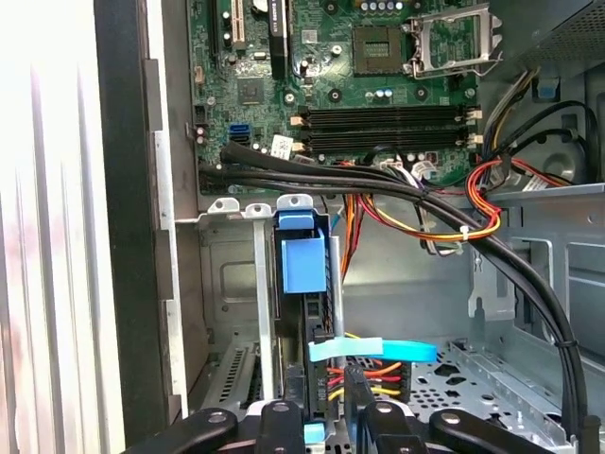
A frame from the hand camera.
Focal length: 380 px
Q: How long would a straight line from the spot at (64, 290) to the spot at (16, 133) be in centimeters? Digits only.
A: 14.4
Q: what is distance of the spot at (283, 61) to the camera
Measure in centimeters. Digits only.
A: 25.9
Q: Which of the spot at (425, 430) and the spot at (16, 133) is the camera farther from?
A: spot at (16, 133)
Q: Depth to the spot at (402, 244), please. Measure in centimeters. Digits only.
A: 34.6
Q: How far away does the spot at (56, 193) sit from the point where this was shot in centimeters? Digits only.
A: 32.9
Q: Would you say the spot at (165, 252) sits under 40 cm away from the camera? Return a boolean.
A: True
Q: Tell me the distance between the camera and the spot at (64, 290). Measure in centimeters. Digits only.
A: 33.2
